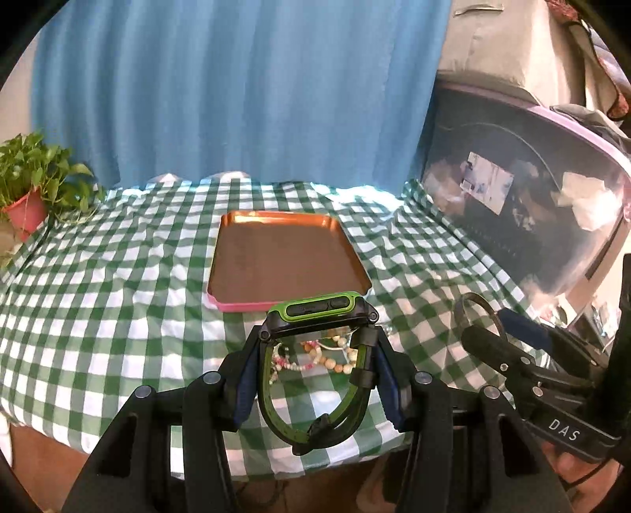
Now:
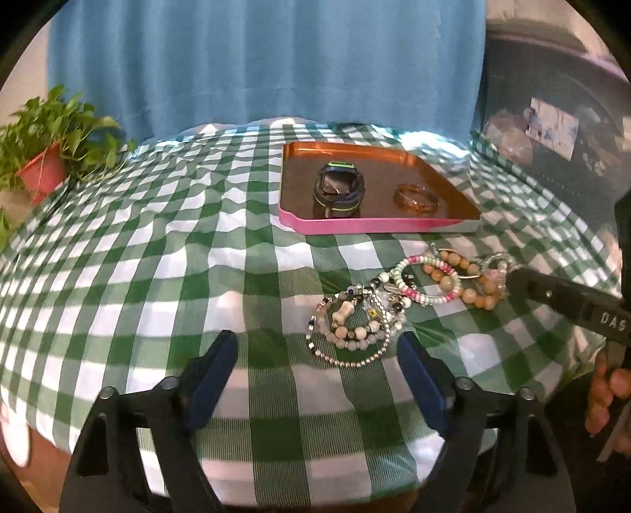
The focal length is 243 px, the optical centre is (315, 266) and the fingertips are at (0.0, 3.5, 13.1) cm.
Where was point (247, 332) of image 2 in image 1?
[183, 379]
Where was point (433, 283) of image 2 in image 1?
[304, 353]
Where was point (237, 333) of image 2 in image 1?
[178, 379]
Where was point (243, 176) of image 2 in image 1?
[187, 249]
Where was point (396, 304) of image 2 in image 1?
[269, 369]
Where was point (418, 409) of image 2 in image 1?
[276, 432]
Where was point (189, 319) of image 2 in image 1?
[151, 368]
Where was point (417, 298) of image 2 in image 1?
[285, 365]
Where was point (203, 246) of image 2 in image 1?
[158, 318]
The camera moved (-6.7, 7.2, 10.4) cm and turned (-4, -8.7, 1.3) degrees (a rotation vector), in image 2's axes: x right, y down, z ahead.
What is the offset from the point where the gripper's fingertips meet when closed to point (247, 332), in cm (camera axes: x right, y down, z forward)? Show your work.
Match in image 1: (183, 379)
Lens distortion: too large to triangulate
Depth ≈ 15.0 cm
Right of the camera ≈ -4.5 cm
Down from the camera ≈ 4.3 cm
From the fingertips = (right, down, depth) − fingertips = (-4.5, 4.3, 15.0) − (0.0, 3.5, 13.1) = (-4.5, 0.8, 1.9) cm
If I closed now, would that point be between the fingertips? no
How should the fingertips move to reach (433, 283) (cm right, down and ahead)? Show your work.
Match in image 1: (304, 353)
Lens distortion: too large to triangulate
Depth ≈ 19.0 cm
Right of the camera ≈ 10.0 cm
Down from the camera ≈ 1.5 cm
From the fingertips = (right, down, depth) − fingertips = (10.0, 1.5, 19.0) − (0.0, 3.5, 13.1) = (10.0, -2.0, 5.9) cm
If I closed now, would that point be between the fingertips? no
